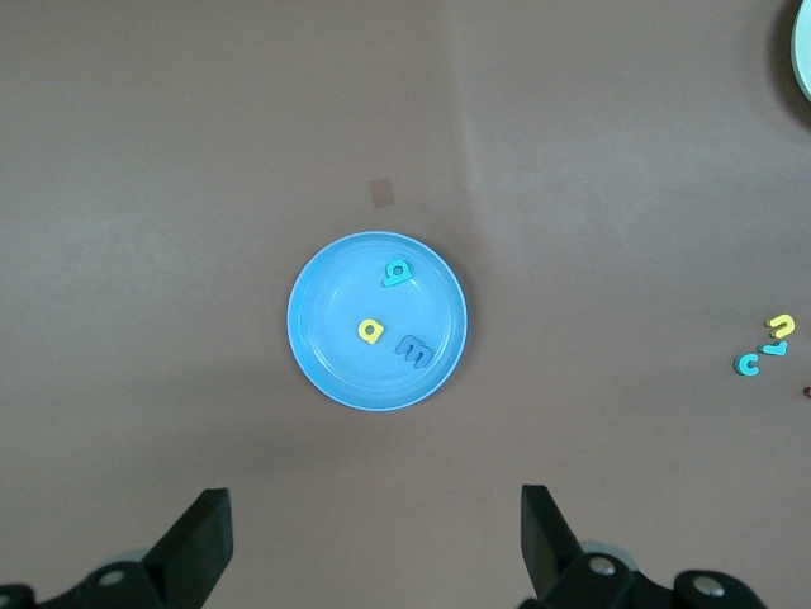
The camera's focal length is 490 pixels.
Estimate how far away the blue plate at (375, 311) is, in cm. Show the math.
True span ~ 19.7 cm
Opposite edges: (377, 232), (377, 410)
Span in the image = 410 - 232 = 178 px
Depth = focal length * true span / span in the image = 490 * 19.7 / 178 = 54.2 cm
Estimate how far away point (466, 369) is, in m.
0.56
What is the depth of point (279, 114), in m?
0.54
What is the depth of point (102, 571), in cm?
10.4
